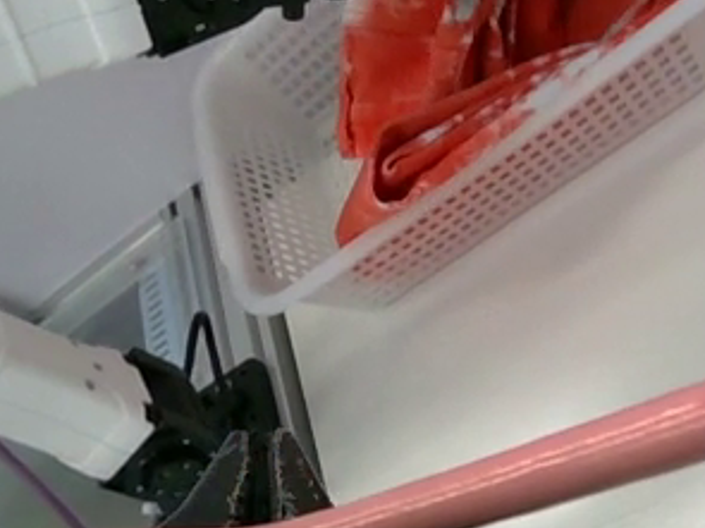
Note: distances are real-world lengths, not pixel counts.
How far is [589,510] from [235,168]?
35.2 cm

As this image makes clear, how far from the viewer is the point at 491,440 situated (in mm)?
565

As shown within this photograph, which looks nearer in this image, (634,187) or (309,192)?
(634,187)

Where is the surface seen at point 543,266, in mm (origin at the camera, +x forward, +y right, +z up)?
(595, 118, -2)

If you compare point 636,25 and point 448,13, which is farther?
point 448,13

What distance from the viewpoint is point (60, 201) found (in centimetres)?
82.7

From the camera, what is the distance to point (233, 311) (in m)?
0.744

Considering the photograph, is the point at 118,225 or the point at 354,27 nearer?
the point at 354,27

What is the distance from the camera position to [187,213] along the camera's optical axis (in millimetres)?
834

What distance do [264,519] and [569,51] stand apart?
0.484 metres

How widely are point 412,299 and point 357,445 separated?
0.106 m

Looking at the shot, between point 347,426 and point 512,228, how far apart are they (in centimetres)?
17.2

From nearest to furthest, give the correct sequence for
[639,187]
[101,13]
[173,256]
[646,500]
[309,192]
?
[101,13] < [646,500] < [639,187] < [309,192] < [173,256]

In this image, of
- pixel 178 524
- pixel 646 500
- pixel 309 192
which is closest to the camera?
pixel 178 524

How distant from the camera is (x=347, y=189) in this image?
72.7 centimetres

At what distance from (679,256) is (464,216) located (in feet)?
0.407

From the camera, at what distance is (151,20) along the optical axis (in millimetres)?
371

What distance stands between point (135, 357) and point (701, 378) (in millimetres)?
324

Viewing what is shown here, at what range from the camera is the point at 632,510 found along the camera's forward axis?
49.8 centimetres

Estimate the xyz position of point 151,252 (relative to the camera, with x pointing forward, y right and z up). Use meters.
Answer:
(0.847, -0.184, 0.010)

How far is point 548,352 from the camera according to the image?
0.567 metres

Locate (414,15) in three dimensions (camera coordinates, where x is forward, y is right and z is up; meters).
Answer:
(0.606, 0.038, 0.156)

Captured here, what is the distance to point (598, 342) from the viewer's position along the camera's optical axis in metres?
0.551
